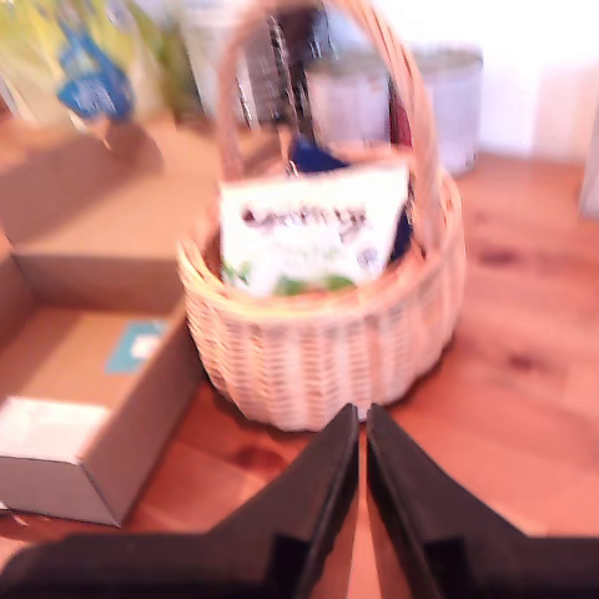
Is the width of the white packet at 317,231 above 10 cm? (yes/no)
no

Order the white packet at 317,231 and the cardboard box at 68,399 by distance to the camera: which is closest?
white packet

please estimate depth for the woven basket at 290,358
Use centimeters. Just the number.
34.2

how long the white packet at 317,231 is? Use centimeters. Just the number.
10.7

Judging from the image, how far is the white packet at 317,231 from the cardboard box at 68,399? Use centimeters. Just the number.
25.4

